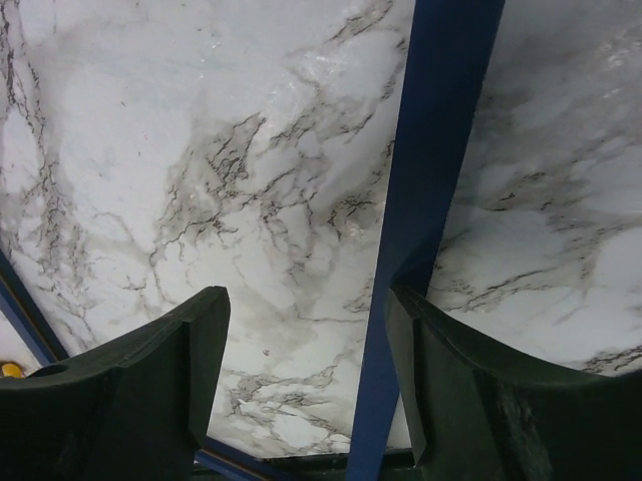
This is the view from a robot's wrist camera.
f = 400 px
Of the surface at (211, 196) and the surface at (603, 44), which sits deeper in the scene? the surface at (211, 196)
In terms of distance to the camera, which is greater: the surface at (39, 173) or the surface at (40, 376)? the surface at (39, 173)
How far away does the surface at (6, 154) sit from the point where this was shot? 0.23 m
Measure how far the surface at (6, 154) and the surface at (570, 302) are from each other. 0.30 m
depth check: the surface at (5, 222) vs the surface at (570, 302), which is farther the surface at (5, 222)
